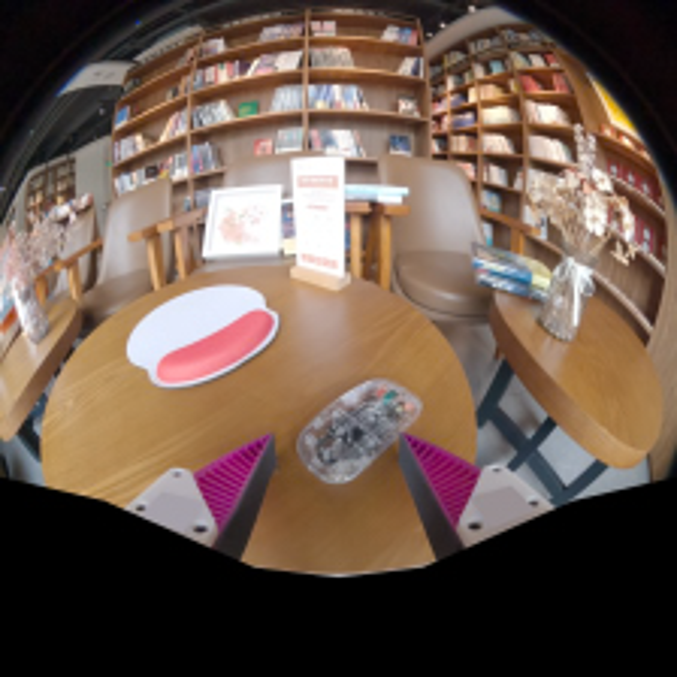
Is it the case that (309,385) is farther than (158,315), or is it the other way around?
(158,315)

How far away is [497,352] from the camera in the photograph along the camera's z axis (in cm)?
112.6

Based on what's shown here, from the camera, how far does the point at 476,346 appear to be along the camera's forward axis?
1.252 m

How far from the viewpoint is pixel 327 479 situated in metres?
0.179

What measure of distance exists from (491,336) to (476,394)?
19.86 inches

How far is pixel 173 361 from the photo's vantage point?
0.844 ft

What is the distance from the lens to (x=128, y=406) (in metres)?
0.219

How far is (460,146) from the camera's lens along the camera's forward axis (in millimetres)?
2491

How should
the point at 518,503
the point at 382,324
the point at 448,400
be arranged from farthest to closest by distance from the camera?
1. the point at 382,324
2. the point at 448,400
3. the point at 518,503

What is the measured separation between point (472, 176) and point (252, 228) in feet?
9.679

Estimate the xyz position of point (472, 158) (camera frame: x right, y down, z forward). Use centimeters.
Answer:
(171.3, -228.2, 244.8)

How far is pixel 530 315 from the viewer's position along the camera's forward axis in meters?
0.391

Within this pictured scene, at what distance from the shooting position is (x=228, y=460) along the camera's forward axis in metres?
0.113

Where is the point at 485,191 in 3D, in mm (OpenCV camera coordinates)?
(1632, -1624, 2276)

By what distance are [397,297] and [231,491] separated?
1.251ft

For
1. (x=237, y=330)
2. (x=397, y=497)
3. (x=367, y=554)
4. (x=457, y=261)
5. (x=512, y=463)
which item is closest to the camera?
(x=367, y=554)

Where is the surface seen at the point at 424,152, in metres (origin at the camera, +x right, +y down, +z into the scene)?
(0.656, -1.412, 1.572)

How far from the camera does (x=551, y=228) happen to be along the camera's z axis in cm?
154.7

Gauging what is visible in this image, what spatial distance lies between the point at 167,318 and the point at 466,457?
17.62 inches

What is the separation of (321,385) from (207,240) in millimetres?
889

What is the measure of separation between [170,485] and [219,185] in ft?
7.859

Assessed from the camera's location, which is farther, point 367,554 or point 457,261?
point 457,261

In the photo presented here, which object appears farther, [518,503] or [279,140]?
[279,140]
